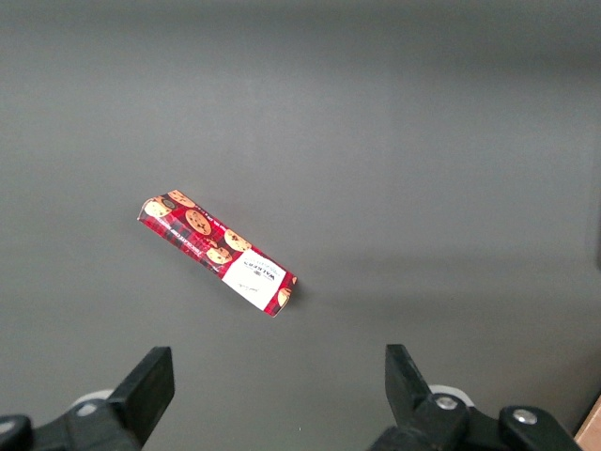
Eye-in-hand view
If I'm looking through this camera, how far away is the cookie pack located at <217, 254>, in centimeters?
49.7 cm
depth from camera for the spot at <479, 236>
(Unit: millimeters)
555 mm
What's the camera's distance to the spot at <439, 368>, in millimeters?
602 mm
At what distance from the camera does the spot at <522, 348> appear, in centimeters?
58.7 cm
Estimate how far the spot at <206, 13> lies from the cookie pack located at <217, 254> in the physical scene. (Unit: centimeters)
33.3 cm
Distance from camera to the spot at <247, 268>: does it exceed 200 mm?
yep
